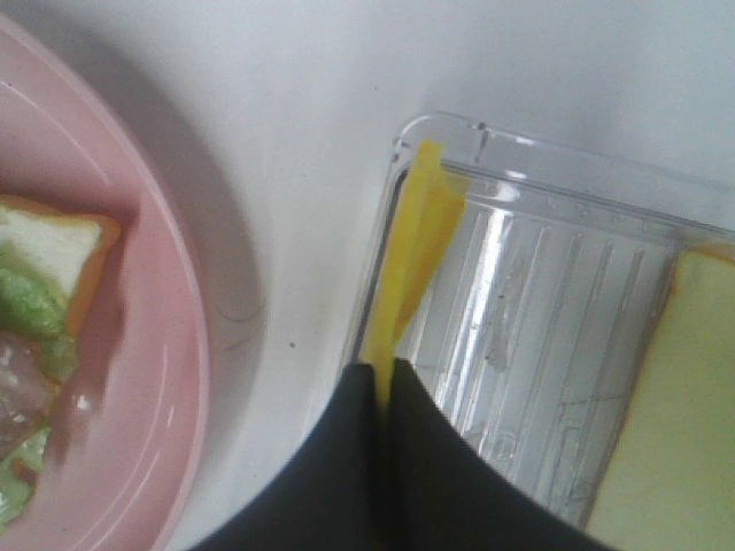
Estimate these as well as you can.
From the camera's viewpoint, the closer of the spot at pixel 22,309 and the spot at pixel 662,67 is the spot at pixel 22,309.
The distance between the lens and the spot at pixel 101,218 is 16.1 cm.
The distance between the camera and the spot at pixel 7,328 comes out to 15.1 cm.
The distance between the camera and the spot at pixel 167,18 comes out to 16.9 cm.
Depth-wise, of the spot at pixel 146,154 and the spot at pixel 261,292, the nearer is the spot at pixel 146,154.
